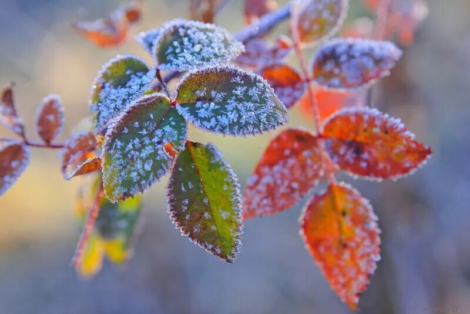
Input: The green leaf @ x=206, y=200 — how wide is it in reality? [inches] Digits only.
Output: 0.7
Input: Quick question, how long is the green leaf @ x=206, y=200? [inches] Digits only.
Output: 1.2
